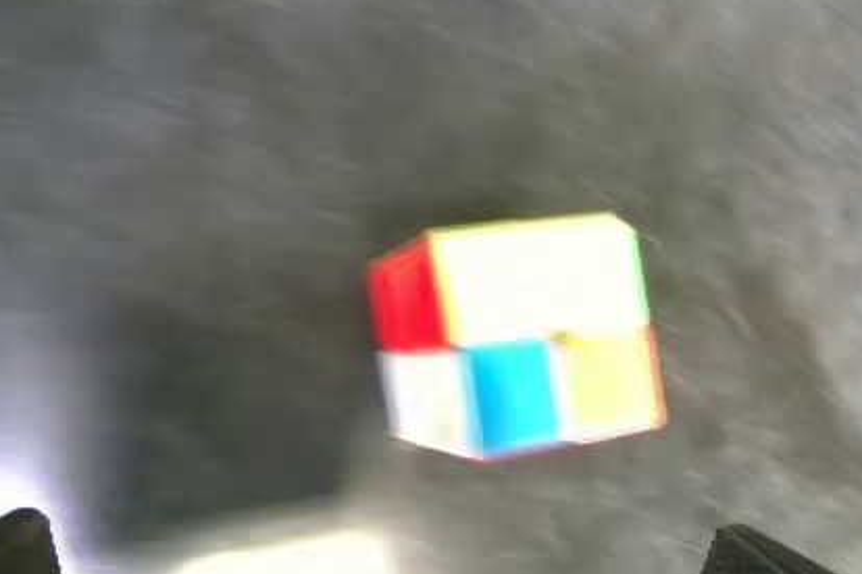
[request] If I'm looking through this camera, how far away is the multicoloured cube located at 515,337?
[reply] Around 15.6 cm
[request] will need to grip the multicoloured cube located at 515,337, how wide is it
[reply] Around 7.3 cm
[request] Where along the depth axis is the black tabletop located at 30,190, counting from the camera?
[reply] Around 17.6 cm
